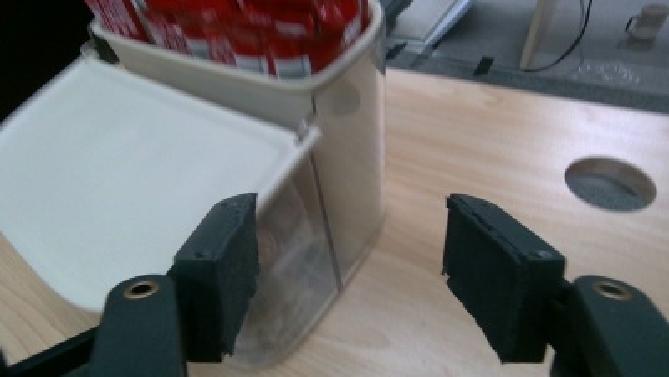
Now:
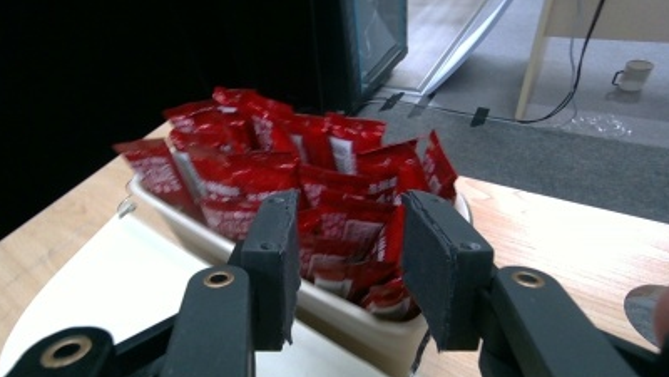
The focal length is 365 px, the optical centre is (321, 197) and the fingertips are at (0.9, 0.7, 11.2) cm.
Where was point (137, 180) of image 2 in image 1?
[97, 19]
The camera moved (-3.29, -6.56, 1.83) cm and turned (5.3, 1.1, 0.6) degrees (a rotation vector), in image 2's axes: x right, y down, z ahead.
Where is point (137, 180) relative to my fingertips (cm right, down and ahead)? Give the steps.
In image 1: (97, 19)
Lens distortion: small
With the camera's turn undone = (97, 19) rotated by (-5.3, -1.1, -0.6) degrees = (95, 60)
Parallax in y = 60 - 180 = -120 px
Pixels from centre = 60 - 197 = -137 px
Depth = (focal length * move down - pixels from centre * move ahead) / parallax = (365 * (-6.56) - (-137) * 1.83) / (-120) = (-2394.4 - (-250.71)) / (-120) = -2143.69 / (-120) = 17.9 cm
Right of the camera = (x - centre x) * depth / focal length = (137 - 321) * 17.9 / 365 = -9.0 cm
Down from the camera = (y - centre y) * depth / focal length = (180 - 197) * 17.9 / 365 = -0.8 cm
Offset = (right, down, depth) - fingertips = (-9.0, -0.8, 17.9) - (0.9, 0.7, 11.2) = (-9.9, -1.5, 6.7) cm
If I closed now, would that point be between the fingertips? no
